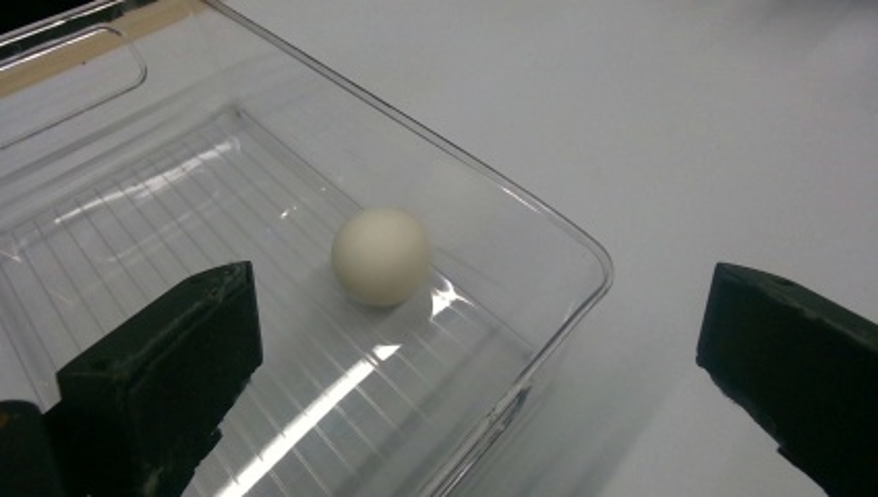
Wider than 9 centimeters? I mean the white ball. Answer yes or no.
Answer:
No
